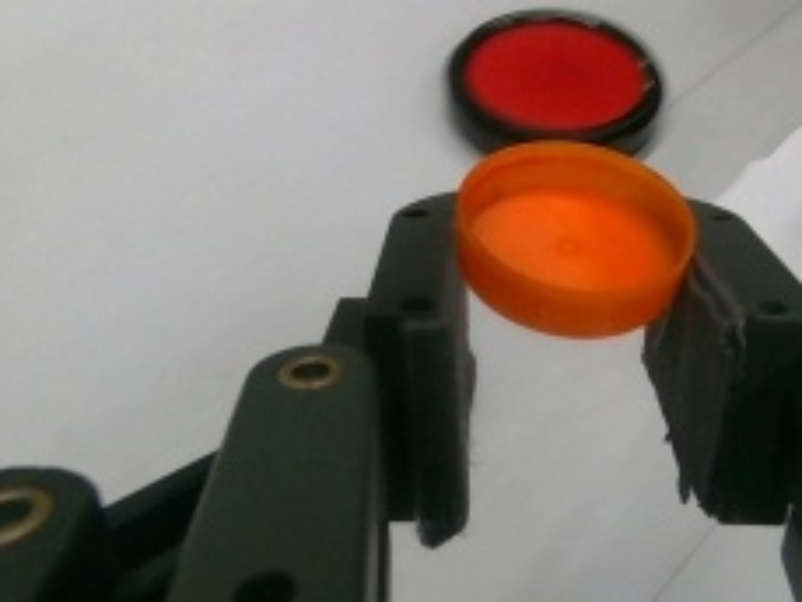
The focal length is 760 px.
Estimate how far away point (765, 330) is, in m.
0.07
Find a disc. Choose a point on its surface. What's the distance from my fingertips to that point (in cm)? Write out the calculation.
Where the fingertips would meet: pixel (541, 300), depth ≈ 10.8 cm
Disc: pixel (555, 78), depth ≈ 23.9 cm
Ahead = object depth − fingertip depth = 23.9 − 10.8 = 13.1 cm
Right of the fingertips ≈ 1.0 cm
Down from the fingertips ≈ -7.5 cm
Total distance = √(ahead² + right² + down²) = √(13.1² + 1.0² + (-7.5)²) = 15.1 cm
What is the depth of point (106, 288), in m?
0.20
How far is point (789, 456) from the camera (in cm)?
7.2
